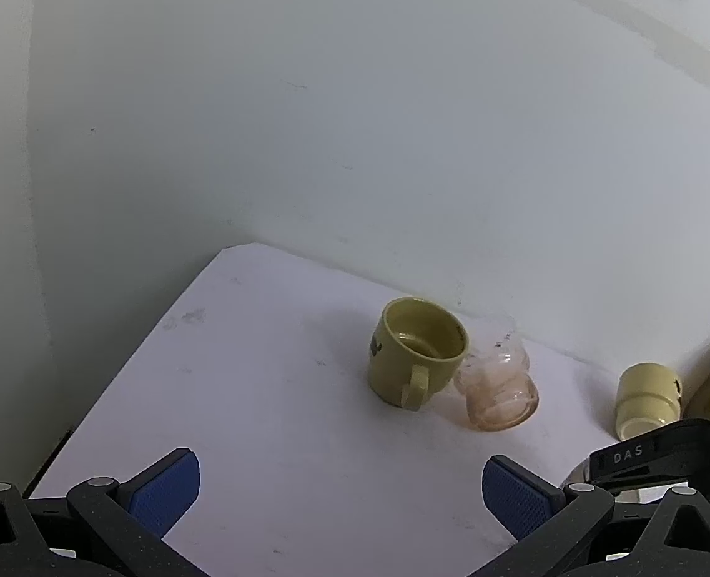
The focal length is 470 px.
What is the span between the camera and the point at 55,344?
67.2cm

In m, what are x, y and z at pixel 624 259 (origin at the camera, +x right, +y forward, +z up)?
(0.311, 0.474, 0.039)

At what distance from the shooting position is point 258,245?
0.531 m

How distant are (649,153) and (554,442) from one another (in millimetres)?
318

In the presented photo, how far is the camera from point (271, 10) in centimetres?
38.7

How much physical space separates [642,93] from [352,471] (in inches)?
17.77

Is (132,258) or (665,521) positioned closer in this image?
(665,521)

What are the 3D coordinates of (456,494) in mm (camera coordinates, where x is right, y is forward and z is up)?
(81, 340, -163)

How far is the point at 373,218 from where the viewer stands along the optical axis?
497 mm

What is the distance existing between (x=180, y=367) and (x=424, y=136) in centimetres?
31.3

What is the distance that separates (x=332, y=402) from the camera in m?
0.384

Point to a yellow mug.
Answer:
[415, 350]

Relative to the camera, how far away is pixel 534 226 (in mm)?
472

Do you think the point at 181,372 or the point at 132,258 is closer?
the point at 181,372

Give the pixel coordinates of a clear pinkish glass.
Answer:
(497, 384)

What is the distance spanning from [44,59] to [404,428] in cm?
57.8

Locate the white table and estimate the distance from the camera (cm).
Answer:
(260, 434), 34.1 cm

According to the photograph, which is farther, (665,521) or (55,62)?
(55,62)

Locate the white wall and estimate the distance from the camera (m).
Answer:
[353, 92], 0.426 m

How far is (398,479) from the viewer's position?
34.0 centimetres

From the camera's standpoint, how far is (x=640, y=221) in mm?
448
